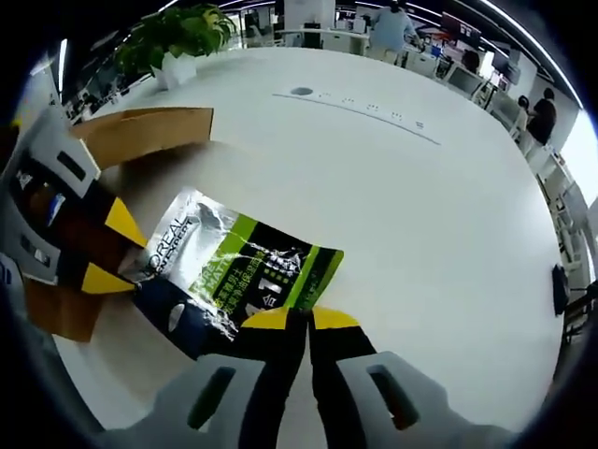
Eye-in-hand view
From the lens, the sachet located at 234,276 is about 13.1 cm away.
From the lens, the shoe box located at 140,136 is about 11.3 cm away.
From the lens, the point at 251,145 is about 21.2 cm away.
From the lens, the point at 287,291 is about 12.8 cm away.
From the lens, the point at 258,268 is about 13.5 cm away.
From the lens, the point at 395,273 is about 13.4 cm away.
